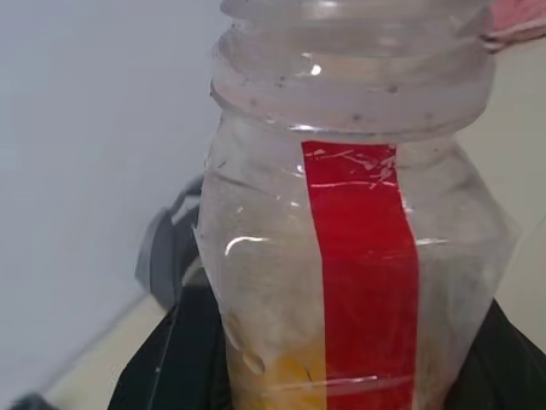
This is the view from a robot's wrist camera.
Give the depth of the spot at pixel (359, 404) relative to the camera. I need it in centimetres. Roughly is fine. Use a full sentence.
Measured from the camera, the spot at pixel (359, 404) is 6cm away.

